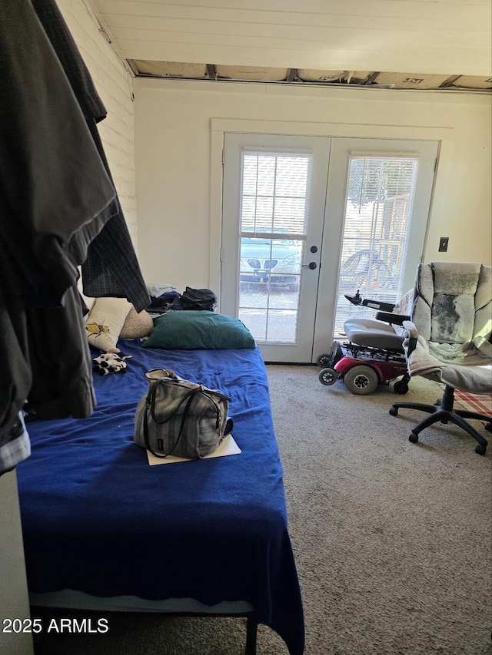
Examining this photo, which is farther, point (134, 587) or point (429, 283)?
point (429, 283)

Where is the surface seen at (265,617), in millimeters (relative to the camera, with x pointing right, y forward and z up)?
(54, 1041, -795)

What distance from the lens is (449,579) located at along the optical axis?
1.48 meters

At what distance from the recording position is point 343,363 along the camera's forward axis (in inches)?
124

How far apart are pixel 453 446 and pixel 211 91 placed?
3.21 m

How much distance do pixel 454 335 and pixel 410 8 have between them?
201cm

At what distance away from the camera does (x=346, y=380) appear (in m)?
3.13

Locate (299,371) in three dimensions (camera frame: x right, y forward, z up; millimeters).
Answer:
(500, 3561, -410)

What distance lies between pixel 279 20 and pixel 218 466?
8.02ft

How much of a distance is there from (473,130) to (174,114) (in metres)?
2.56

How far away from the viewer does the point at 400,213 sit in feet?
11.1

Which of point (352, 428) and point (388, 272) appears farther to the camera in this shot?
point (388, 272)

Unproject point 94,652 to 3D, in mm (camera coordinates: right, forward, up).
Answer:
(-468, 1172, -1002)

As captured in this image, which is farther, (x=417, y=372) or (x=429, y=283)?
(x=429, y=283)

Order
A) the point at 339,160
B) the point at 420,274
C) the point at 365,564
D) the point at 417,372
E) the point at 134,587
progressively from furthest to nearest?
1. the point at 339,160
2. the point at 420,274
3. the point at 417,372
4. the point at 365,564
5. the point at 134,587

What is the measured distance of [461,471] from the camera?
7.01ft

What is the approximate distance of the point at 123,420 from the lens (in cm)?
146

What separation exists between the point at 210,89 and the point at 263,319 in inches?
78.2

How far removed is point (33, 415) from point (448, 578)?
65.0 inches

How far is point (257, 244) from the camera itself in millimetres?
3395

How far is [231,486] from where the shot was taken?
1.11m

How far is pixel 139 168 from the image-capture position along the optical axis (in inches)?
129

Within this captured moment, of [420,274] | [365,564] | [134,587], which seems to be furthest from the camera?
[420,274]
